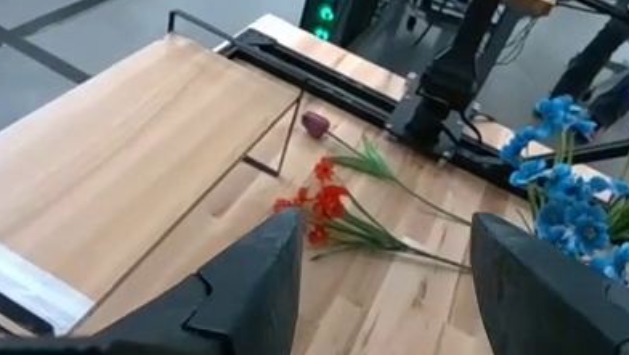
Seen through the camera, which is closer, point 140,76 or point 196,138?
point 196,138

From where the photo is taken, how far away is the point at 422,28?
2809 millimetres

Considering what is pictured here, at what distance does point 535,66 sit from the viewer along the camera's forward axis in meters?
2.972

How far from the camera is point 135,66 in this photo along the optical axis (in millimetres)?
624

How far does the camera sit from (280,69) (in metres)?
0.927

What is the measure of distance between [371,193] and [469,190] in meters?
0.174

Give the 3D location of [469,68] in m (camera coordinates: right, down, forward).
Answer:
(0.247, -0.174, 0.804)

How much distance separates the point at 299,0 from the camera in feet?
9.738

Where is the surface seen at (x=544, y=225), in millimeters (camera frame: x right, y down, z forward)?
(207, 43, 457)

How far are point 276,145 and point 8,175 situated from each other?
39.6 centimetres

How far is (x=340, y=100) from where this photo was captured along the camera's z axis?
0.909 m

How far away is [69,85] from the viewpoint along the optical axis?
205.3cm

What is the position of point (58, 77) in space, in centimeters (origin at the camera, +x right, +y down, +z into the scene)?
(-100.5, -39.5, 208.2)

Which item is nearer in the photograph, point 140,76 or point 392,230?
point 140,76

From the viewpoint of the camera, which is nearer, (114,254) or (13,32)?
(114,254)

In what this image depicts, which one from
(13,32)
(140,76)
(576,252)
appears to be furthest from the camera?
(13,32)

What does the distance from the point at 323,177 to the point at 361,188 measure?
6.1cm

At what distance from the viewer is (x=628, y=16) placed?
5.364 feet

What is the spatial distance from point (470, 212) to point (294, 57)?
1.406 feet

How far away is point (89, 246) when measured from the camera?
447 millimetres

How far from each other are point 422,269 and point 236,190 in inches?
10.82

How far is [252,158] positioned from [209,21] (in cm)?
202.4

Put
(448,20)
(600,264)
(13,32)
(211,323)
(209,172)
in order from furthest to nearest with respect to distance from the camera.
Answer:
(448,20) → (13,32) → (209,172) → (600,264) → (211,323)
